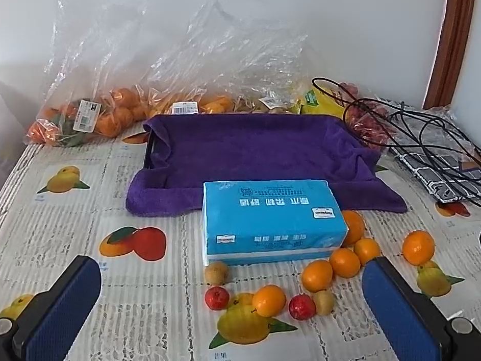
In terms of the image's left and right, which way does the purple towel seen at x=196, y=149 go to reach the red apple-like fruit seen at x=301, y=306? right
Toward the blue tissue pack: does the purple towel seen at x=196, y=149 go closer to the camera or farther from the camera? closer
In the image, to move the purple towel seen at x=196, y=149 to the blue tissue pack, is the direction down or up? down
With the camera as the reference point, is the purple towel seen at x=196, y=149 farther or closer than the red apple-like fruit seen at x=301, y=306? farther
